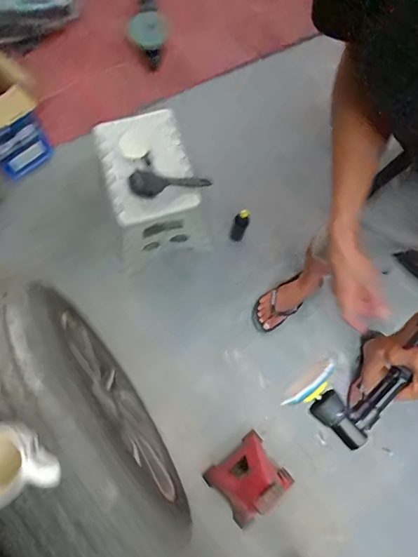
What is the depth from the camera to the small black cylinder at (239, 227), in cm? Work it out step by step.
Opposite edges: (247, 209), (232, 241)
Real size parallel to the image plane ≈ 10.7 cm
Apparent size = √((247 - 232)² + (241 - 209)²) = 35 px
Focal length ≈ 400 px
Depth = focal length × real size / apparent size = 400 × 10.7 / 35 = 122.3 cm
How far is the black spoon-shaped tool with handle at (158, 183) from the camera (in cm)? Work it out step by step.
Opposite edges: (131, 173), (211, 185)
Real size parallel to the image plane ≈ 20.9 cm
Apparent size = √((211 - 131)² + (185 - 173)²) = 81 px
Depth = focal length × real size / apparent size = 400 × 20.9 / 81 = 103.2 cm
